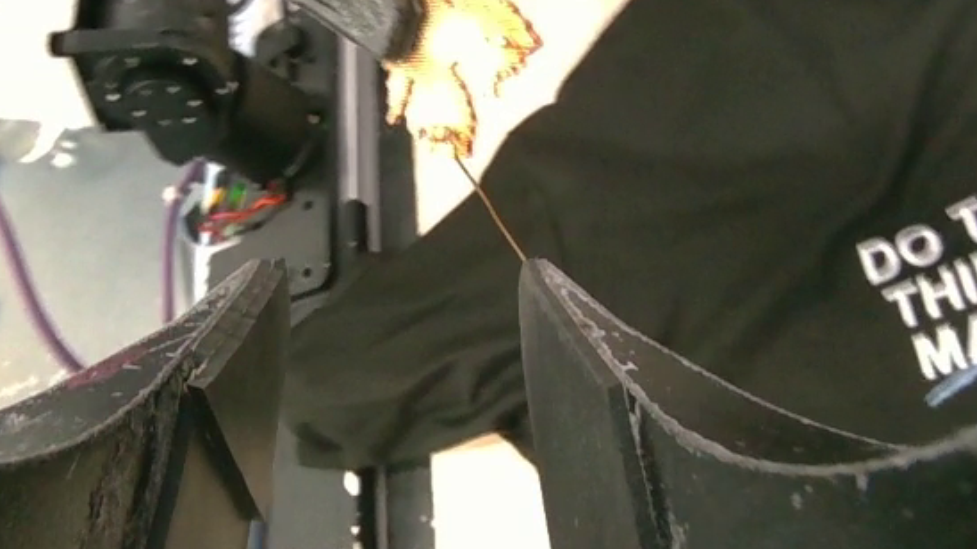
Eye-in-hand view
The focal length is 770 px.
The black cloth seen at (888,54): how far in front of the fingers, along the direction the hand points? No need to be exact. 13 cm
Which way to the black cloth seen at (888,54) from the tool tip, left or right? Right
